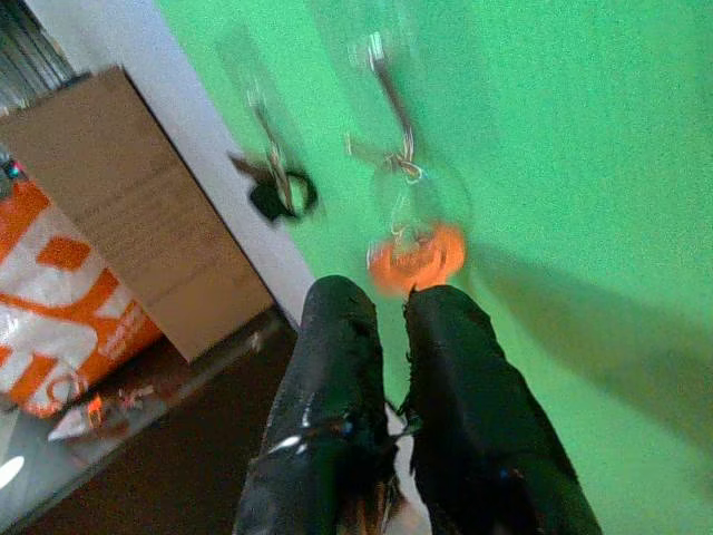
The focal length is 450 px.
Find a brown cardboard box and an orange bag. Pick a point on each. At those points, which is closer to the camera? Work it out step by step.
Brown cardboard box: pixel (90, 144), depth ~ 56.7 cm
Orange bag: pixel (72, 323), depth ~ 71.6 cm
Comparison: 56.7 < 71.6
Closer to the camera: brown cardboard box
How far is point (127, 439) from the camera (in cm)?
62.1
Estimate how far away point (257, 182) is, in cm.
20.5
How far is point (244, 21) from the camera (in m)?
0.16
